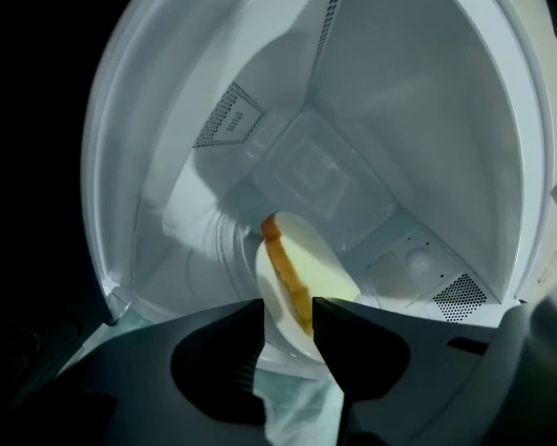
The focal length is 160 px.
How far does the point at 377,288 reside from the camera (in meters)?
0.23

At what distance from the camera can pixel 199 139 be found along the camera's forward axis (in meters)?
0.10

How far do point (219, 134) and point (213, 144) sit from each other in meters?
0.01

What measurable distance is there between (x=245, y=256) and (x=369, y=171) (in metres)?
0.28

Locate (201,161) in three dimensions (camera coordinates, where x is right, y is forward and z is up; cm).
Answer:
(-6.8, 12.9, 5.5)

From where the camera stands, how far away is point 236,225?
0.17 metres

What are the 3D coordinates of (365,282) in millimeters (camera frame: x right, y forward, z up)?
(160, 257, -111)

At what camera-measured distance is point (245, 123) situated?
0.529ft

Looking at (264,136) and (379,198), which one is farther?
(379,198)

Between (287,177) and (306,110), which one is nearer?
(306,110)

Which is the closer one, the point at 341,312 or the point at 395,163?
the point at 341,312

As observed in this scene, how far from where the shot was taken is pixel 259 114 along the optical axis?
0.18 meters

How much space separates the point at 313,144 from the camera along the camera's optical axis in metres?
0.26

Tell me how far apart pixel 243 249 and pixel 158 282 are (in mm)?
83

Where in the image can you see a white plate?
(288, 328)

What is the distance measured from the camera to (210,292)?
10.1 cm

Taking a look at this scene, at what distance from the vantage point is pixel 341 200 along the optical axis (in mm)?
311

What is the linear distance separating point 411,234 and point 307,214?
0.21 m
